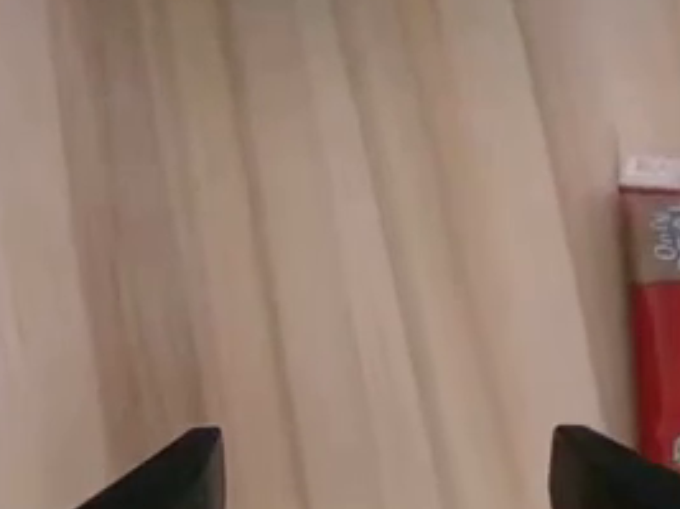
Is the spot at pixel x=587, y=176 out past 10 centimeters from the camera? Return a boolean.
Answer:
true
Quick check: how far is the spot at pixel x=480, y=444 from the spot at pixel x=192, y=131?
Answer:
12.3 centimeters
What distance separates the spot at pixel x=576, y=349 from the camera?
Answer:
25.1 centimeters
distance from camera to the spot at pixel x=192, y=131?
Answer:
23.8 centimeters
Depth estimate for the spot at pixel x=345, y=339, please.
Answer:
23.7 centimeters
